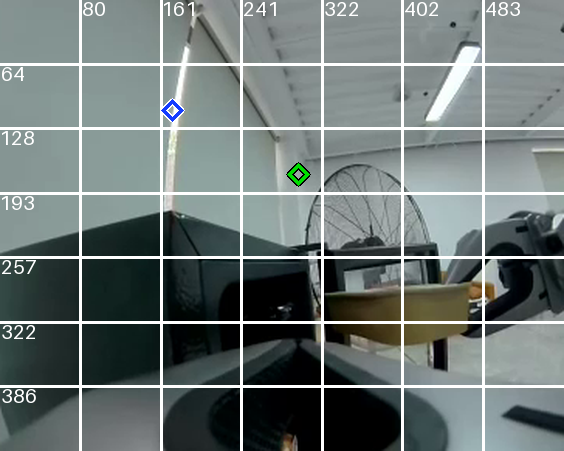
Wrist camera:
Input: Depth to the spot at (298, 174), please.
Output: 2907 mm
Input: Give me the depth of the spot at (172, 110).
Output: 964 mm
